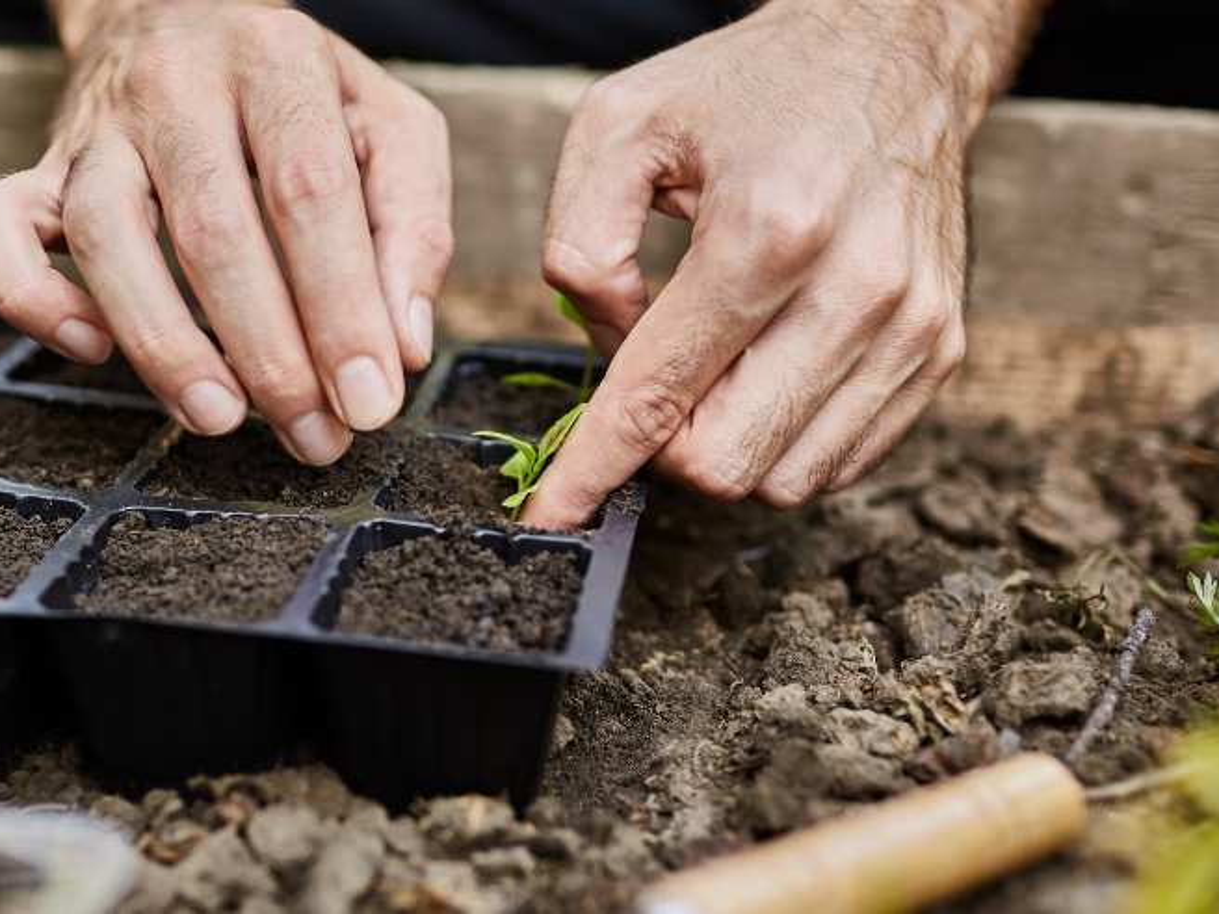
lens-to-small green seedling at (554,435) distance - 449 mm
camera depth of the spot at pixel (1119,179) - 567 mm
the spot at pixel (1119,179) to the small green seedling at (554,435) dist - 192 mm
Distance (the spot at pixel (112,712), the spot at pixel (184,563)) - 29 mm
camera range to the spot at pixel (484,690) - 387 mm
